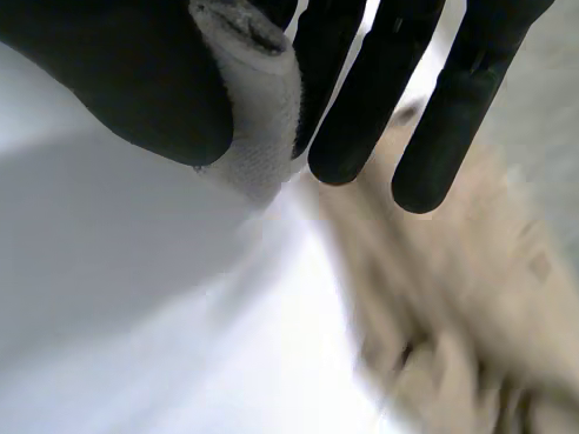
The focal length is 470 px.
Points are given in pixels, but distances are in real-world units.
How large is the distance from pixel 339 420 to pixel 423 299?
0.075 meters

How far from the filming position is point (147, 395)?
0.174m

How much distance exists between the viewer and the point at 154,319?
186mm

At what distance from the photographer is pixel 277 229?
252mm

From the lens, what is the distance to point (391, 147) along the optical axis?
25.1 centimetres

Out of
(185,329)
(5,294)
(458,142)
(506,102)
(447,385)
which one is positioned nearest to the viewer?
(458,142)

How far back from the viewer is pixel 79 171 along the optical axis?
0.603 feet

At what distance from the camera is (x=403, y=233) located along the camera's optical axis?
246mm

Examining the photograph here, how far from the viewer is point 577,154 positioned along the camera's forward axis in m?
0.575

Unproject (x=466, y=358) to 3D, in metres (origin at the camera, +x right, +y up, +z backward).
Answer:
(0.093, -0.074, -0.249)

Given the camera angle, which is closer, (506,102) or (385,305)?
(385,305)

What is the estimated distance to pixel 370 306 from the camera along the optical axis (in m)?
0.266

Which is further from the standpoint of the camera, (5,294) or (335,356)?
(335,356)

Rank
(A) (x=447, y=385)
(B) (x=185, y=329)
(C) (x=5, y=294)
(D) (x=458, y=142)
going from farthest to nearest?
(A) (x=447, y=385) → (B) (x=185, y=329) → (C) (x=5, y=294) → (D) (x=458, y=142)

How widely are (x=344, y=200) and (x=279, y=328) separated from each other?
8.2cm

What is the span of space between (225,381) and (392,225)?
115 millimetres

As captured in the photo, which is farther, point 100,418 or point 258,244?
point 258,244

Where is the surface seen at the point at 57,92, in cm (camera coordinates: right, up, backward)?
(-9.7, 5.2, -18.8)

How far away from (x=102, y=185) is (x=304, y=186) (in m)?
0.122

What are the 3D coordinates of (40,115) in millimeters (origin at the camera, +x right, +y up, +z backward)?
(-99, 40, -180)

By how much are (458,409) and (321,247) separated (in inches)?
4.31

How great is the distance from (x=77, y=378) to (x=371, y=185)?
163 millimetres

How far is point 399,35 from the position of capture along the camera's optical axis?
0.413 feet
